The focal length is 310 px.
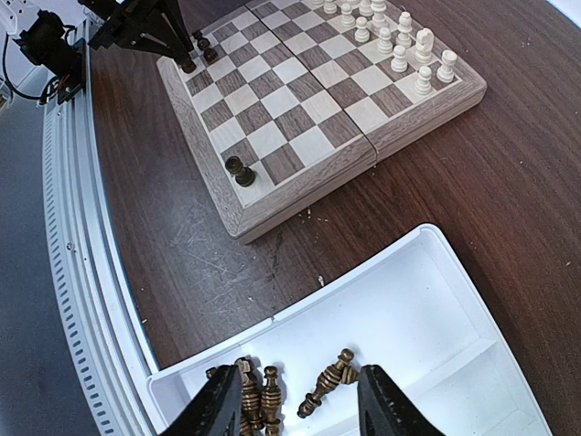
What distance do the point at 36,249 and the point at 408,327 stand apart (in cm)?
48.6

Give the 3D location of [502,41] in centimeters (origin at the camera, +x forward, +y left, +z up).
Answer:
(27.8, -26.2, 21.8)

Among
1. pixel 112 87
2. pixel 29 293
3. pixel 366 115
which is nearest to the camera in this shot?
pixel 366 115

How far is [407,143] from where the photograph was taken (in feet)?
0.862

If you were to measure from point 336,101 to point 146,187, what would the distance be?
0.225 metres

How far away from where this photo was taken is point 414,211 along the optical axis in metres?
0.252

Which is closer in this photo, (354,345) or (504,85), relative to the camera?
(354,345)

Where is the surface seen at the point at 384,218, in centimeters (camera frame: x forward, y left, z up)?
(25.7, -8.0, -0.1)

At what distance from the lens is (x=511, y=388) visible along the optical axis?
0.586 ft

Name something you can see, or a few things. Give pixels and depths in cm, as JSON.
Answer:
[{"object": "white tray", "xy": [427, 302], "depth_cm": 22.5}]

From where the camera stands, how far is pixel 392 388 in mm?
74

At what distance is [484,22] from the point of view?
0.291 meters

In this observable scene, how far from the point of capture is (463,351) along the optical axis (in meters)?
0.204

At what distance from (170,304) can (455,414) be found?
0.903 ft

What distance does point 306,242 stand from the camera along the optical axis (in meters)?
0.267

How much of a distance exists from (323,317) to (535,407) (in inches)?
7.38

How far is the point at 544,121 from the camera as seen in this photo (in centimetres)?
24.1

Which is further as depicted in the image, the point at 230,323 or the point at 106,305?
the point at 106,305
